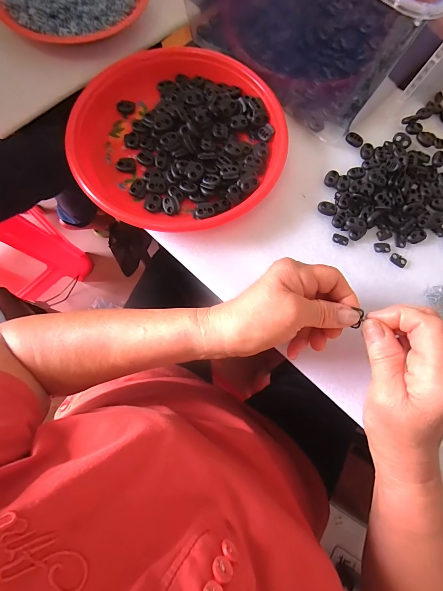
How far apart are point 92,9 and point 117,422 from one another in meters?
0.471

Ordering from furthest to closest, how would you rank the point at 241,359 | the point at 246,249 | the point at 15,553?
the point at 241,359 → the point at 246,249 → the point at 15,553

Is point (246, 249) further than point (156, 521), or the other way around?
point (246, 249)

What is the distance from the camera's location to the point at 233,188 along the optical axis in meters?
0.299

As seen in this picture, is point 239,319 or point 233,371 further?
point 233,371

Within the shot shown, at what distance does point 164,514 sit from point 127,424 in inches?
2.75

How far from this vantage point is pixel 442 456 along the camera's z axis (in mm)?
286

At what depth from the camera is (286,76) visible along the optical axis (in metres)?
0.345

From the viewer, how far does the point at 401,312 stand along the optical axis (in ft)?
0.702

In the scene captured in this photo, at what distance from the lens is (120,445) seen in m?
0.196

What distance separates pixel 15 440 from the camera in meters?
0.190

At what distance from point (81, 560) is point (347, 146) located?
1.456ft

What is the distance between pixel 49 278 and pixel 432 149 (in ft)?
3.415

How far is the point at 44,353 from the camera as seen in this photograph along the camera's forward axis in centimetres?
25.3

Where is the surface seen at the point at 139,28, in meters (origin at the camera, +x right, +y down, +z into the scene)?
(-0.106, -0.345, 0.356)

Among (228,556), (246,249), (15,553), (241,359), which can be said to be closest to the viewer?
(15,553)

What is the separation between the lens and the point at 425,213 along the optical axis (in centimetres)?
31.4

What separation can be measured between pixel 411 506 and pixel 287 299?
0.606 feet

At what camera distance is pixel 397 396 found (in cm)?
19.5

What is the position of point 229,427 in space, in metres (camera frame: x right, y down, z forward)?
(0.008, 0.138, 0.288)

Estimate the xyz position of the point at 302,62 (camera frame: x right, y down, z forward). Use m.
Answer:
(0.102, -0.293, 0.346)

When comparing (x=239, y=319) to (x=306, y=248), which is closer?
(x=239, y=319)

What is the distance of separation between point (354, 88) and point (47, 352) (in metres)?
0.459
